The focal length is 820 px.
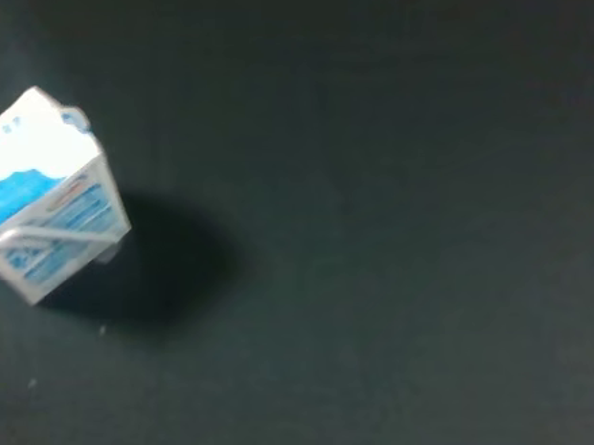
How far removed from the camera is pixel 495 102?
48.8 cm

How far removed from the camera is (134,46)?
18.72 inches

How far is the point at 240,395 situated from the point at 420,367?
3.73 inches

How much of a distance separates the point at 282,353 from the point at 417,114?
0.528 feet

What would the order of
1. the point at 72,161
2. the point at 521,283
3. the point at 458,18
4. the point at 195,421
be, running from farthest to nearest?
the point at 458,18
the point at 521,283
the point at 195,421
the point at 72,161

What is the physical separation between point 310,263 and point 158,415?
0.112 metres

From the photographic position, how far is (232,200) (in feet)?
1.473

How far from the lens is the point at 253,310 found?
0.429m

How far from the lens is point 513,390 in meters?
0.430

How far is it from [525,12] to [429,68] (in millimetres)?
73

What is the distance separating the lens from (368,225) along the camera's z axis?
0.453 metres

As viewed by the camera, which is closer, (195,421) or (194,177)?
(195,421)

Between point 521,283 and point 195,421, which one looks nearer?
point 195,421

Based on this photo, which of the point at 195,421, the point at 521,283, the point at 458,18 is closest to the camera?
the point at 195,421

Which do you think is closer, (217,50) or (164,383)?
(164,383)

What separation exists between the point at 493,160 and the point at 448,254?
64mm

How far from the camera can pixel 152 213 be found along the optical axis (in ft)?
1.448

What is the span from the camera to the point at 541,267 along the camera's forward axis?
1.493 ft

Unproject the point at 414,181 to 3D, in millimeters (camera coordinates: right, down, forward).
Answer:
(66, -23, 465)

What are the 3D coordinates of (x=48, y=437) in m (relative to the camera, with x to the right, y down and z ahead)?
(-0.122, 0.105, 0.396)

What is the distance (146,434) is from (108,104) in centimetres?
18.3

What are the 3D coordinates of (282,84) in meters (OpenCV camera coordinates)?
(-0.009, -0.079, 0.477)

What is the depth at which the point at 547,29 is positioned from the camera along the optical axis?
0.510 m
